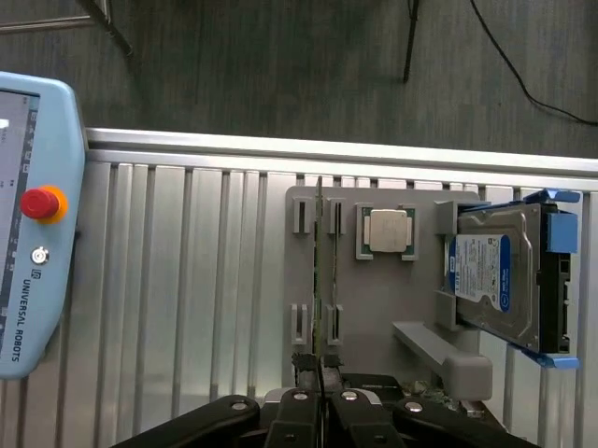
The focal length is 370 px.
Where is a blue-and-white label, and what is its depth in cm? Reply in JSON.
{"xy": [491, 281], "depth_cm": 29.6}
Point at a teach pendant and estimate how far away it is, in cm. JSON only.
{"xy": [28, 225], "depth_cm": 35.4}
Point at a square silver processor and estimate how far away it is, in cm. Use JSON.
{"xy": [388, 231], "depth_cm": 37.5}
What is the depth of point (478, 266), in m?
0.32
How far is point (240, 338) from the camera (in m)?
0.39
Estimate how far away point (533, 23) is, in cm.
129.3
